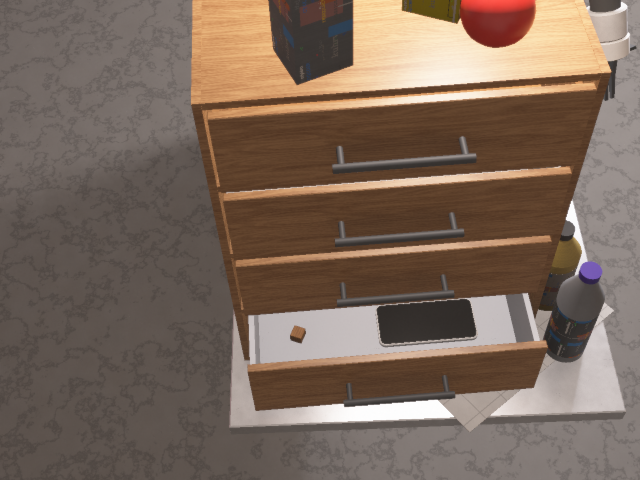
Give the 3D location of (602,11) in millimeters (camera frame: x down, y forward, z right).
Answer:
(-367, 1426, 453)

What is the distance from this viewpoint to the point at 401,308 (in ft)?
4.65

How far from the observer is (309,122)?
96.2cm

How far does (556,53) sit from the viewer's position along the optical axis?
97.2cm

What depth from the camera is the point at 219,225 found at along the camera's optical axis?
1.11 metres

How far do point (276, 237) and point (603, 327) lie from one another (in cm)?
59.8

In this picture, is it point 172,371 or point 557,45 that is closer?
point 557,45

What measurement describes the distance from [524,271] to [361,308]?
0.30 meters

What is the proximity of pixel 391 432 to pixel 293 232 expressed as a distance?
1.28 m

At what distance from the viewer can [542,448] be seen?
223.7cm

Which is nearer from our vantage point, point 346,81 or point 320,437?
point 346,81

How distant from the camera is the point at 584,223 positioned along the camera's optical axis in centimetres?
265.1

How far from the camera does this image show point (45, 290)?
8.438 feet

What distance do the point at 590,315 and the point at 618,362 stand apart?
1203 mm

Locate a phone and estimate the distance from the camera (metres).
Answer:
(426,322), 1.400 metres

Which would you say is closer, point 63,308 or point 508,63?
point 508,63

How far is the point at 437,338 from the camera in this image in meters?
1.38

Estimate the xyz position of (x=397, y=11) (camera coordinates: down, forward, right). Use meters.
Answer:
(-0.263, 1.023, 0.089)
